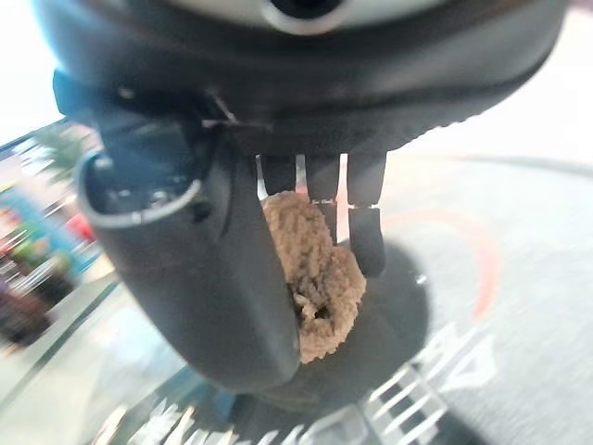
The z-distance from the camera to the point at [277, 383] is 8.2 centimetres.
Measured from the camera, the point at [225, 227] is 5.3 centimetres away.
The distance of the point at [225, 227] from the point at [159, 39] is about 3.1 centimetres.
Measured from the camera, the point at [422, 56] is 4.5 centimetres away.
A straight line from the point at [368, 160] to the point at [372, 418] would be 10.1 centimetres long.
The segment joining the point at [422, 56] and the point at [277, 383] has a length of 8.5 centimetres.
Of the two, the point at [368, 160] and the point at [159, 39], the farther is the point at [368, 160].
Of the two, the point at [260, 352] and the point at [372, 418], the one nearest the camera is the point at [260, 352].
